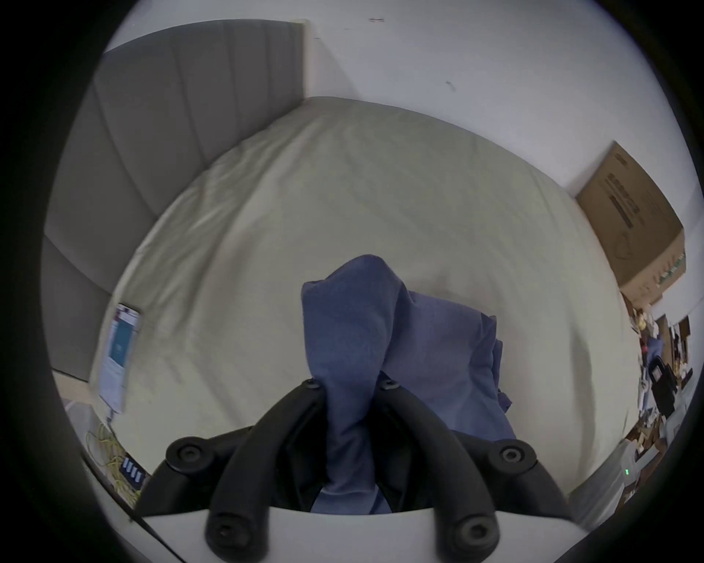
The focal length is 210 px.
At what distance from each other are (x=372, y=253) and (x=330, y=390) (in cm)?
19.7

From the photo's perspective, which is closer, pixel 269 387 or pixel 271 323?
pixel 269 387

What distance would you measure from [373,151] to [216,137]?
1.167ft

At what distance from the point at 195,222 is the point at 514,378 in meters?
0.51

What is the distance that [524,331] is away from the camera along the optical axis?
0.23 m

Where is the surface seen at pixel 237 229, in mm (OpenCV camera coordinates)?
(-163, -75, 259)

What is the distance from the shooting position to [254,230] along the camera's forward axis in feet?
0.86

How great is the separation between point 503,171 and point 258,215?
0.69 m

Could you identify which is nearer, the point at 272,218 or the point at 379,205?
the point at 272,218

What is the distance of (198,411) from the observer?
0.15m

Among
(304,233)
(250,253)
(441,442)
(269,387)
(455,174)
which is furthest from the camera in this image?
(455,174)

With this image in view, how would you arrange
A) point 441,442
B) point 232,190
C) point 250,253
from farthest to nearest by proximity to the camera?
point 232,190 → point 250,253 → point 441,442

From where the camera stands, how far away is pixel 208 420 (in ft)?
0.48

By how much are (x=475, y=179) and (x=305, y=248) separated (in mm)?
435

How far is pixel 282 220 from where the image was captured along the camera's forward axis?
274 mm

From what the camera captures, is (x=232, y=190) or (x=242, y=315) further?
(x=232, y=190)

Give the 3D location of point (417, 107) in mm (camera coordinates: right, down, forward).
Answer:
(272, -734, 641)

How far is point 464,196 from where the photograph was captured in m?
0.36

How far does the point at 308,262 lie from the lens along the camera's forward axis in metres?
0.25

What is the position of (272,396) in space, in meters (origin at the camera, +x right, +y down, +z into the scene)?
(-0.078, 0.111, 0.173)

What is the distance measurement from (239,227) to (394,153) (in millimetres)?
360

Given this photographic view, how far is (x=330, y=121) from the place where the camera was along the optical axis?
0.48 meters

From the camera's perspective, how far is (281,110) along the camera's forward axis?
1.670ft
